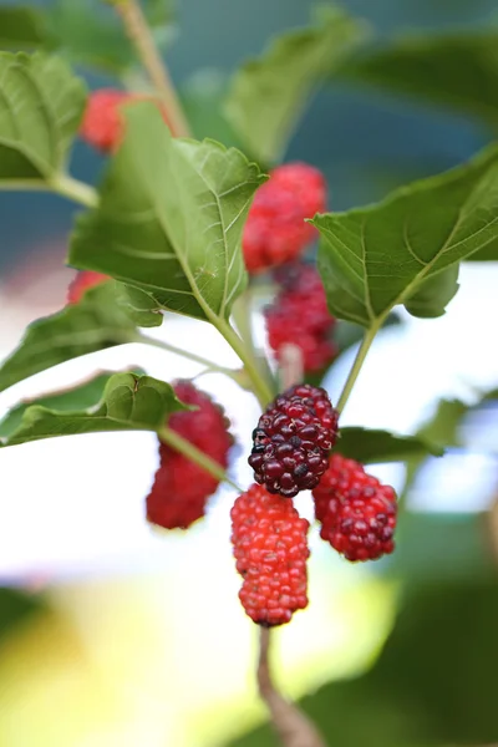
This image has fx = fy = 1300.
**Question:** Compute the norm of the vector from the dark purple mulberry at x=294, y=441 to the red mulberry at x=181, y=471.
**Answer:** 4.0 centimetres

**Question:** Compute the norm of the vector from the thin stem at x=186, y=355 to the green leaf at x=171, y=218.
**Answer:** 6.7 centimetres

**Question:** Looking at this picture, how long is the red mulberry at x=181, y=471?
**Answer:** 2.7 centimetres

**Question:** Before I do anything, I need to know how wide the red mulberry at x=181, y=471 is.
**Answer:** 1.3 centimetres

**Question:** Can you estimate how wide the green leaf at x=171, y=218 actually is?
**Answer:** 3.3 centimetres

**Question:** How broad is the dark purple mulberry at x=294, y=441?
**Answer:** 1.3 centimetres

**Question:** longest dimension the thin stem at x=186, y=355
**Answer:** 2.1 centimetres

